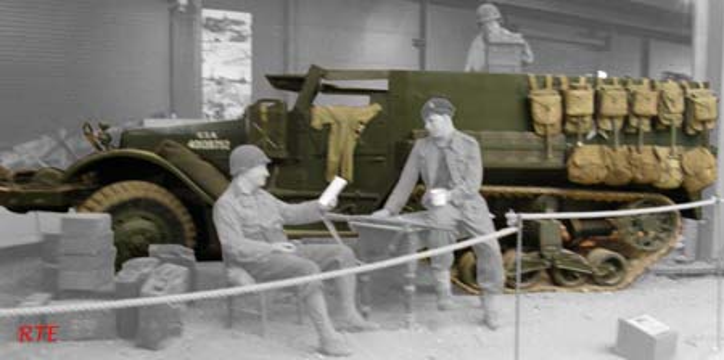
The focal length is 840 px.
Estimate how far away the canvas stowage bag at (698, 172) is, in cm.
710.5
